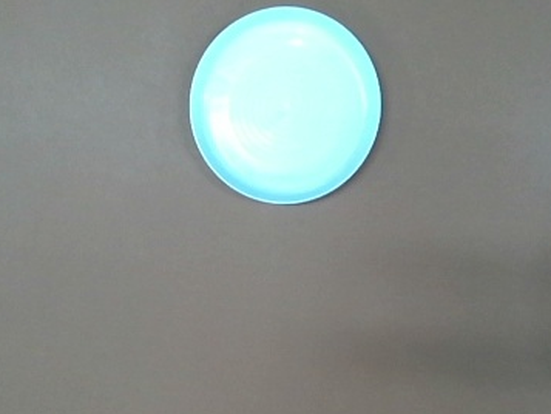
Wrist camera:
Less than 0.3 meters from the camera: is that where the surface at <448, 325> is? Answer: no
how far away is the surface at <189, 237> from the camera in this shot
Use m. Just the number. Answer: 0.624
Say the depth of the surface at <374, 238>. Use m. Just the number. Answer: 0.612
